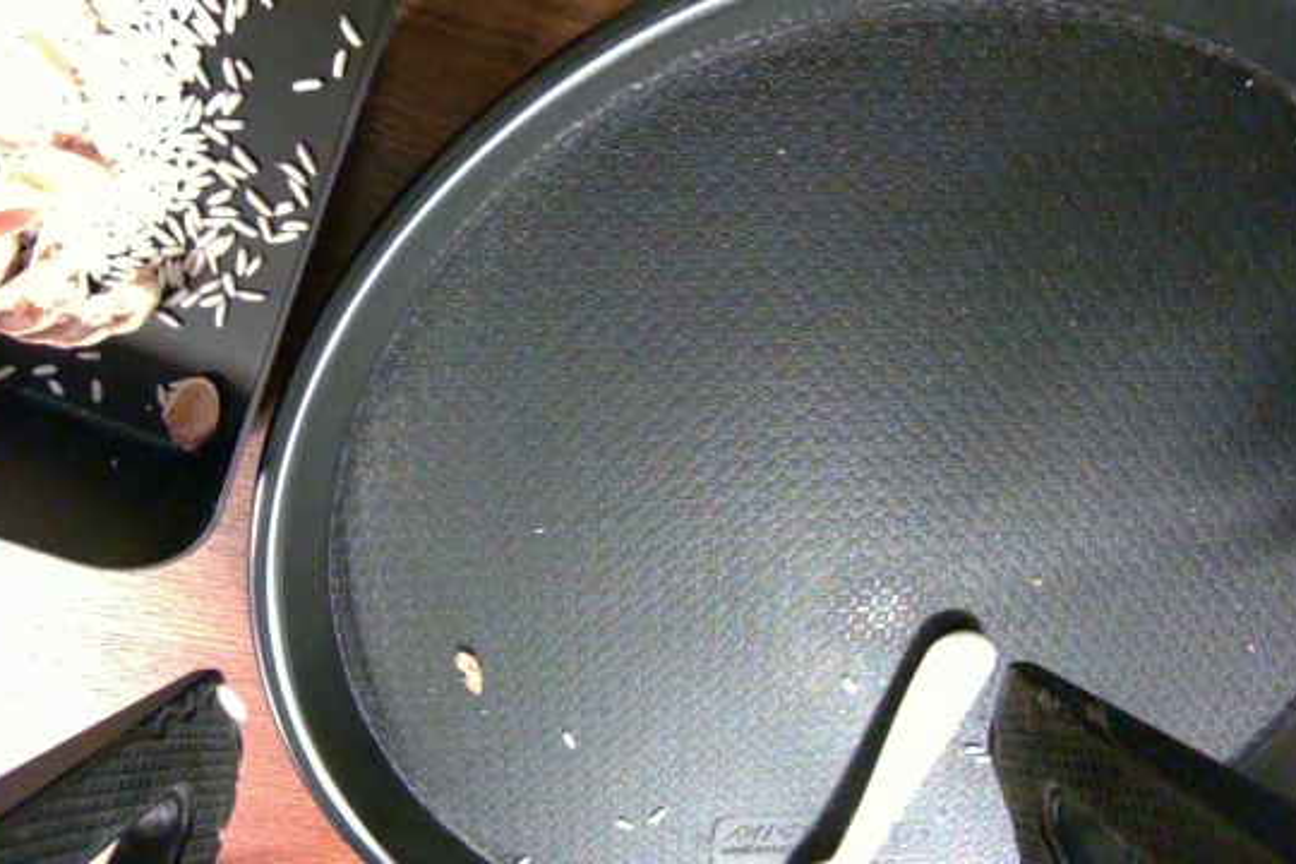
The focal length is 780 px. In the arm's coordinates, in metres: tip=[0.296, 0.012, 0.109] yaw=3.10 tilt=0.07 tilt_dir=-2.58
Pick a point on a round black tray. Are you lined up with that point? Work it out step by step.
Round black tray: at (812, 361)
Where the gripper would land: (592, 381)
Error right in the picture ~ 0.058 m
Error up in the picture ~ 0.005 m
Picture right, in the arm's axes = (cos(yaw), sin(yaw)) = (cos(3.10), sin(3.10)) = (-0.999, 0.042)
Picture up, in the arm's axes = (-sin(yaw), cos(yaw)) = (-0.042, -0.999)
Move = error right * picture right + error up * picture up = 0.058 * (-0.999, 0.042) + 0.005 * (-0.042, -0.999) = (-0.058, -0.003) m
Goal = tip + move = (0.296, 0.012) + (-0.058, -0.003) = (0.238, 0.009) m
Length of the move = sqrt((-0.058)**2 + (-0.003)**2) = 0.058 m
Lined up (within 0.02 m)? 0.058 >= 0.02, so no
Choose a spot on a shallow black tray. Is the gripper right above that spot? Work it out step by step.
Shallow black tray: at (94, 457)
Where the gripper would land: (592, 381)
Error right in the picture ~ -0.116 m
Error up in the picture ~ -0.008 m
Picture right, in the arm's axes = (cos(yaw), sin(yaw)) = (cos(3.10), sin(3.10)) = (-0.999, 0.042)
Picture up, in the arm's axes = (-sin(yaw), cos(yaw)) = (-0.042, -0.999)
Move = error right * picture right + error up * picture up = -0.116 * (-0.999, 0.042) + (-0.008) * (-0.042, -0.999) = (0.116, 0.003) m
Goal = tip + move = (0.296, 0.012) + (0.116, 0.003) = (0.412, 0.015) m
Length of the move = sqrt(0.116**2 + 0.003**2) = 0.116 m
Lined up (within 0.02 m)? 0.116 >= 0.02, so no
